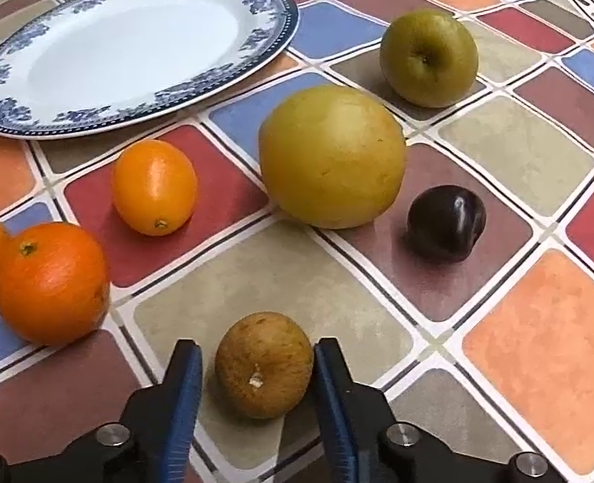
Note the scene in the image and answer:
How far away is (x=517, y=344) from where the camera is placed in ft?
0.440

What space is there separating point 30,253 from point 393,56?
17.3 centimetres

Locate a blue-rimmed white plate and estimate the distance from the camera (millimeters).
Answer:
(135, 56), 240 millimeters

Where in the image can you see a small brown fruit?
(264,363)

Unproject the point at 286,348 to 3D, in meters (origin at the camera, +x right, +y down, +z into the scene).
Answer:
(-0.002, 0.027, 0.110)

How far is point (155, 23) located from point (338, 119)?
0.677 feet

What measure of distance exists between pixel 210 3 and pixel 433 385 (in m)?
0.282

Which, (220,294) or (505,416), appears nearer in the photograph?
(505,416)

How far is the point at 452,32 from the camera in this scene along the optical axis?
17.7 cm

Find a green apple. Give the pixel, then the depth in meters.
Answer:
(428, 56), 0.182 meters

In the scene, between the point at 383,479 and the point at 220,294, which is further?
the point at 220,294

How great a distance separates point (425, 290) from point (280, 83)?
13.5 centimetres

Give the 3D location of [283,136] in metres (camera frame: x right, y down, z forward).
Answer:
(-0.004, -0.033, 0.135)

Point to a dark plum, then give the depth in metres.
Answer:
(446, 220), 0.138 metres

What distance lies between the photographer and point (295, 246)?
158 mm

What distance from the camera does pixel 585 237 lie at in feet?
0.530

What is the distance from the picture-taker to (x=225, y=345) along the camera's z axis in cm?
11.4

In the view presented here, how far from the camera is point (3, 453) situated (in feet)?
0.348

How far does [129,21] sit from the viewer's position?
273mm

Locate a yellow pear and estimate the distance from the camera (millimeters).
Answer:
(332, 156), 131 millimeters

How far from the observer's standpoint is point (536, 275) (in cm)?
15.0
